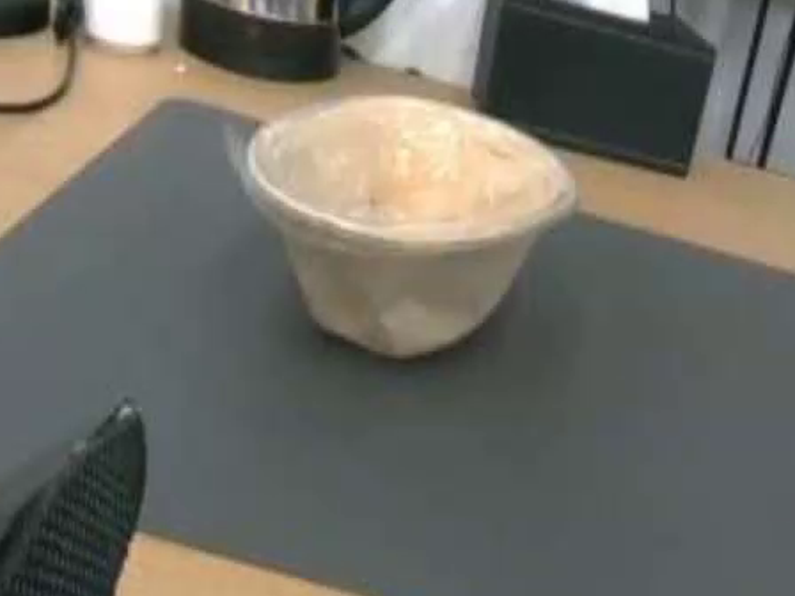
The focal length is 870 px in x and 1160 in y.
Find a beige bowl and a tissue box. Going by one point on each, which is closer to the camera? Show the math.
Beige bowl: pixel (446, 243), depth ≈ 36.4 cm
Tissue box: pixel (600, 84), depth ≈ 76.5 cm
Comparison: 36.4 < 76.5
Answer: beige bowl
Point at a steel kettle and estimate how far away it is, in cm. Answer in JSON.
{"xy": [275, 0], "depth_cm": 73.0}
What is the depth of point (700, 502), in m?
0.388
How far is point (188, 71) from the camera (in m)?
0.719
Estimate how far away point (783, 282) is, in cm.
63.8
